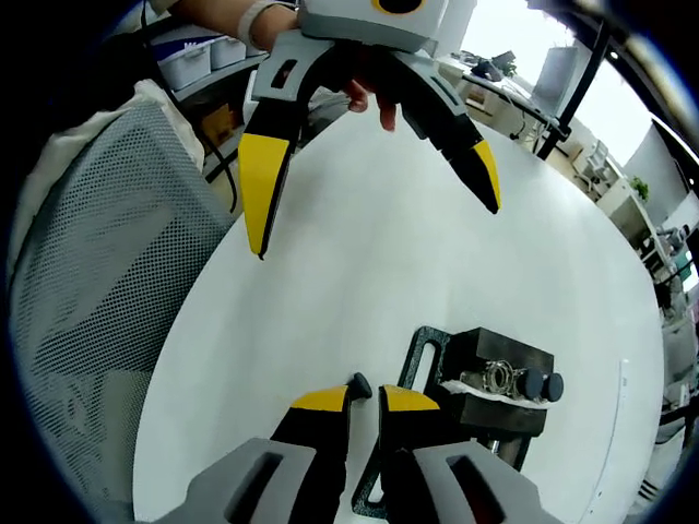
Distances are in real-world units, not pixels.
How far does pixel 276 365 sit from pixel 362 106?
21.4 cm

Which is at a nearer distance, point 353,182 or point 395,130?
point 353,182

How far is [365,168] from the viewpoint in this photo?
0.24 meters

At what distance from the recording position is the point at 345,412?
0.09 meters

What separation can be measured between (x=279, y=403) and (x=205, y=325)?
8.3 cm

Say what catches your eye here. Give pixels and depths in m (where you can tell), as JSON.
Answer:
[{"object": "small black rubber stopper", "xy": [359, 384], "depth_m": 0.135}, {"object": "mesh chair", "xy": [99, 274]}, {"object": "black vise", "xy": [497, 377], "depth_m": 0.110}]

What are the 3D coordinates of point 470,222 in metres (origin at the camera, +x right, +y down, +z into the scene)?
(0.121, -0.059, 0.227)

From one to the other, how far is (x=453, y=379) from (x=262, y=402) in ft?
0.42

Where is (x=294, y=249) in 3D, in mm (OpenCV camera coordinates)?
(-54, -23, 187)

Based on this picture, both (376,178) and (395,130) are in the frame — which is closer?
(376,178)

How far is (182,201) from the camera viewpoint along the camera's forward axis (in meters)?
0.15

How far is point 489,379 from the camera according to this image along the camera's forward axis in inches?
4.27

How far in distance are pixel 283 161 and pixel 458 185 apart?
245 millimetres

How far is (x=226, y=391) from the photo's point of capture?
0.429ft

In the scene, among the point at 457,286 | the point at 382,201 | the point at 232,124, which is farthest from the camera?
the point at 232,124

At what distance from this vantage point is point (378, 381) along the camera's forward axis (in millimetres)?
148

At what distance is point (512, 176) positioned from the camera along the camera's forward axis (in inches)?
11.68

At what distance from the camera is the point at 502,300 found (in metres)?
0.19
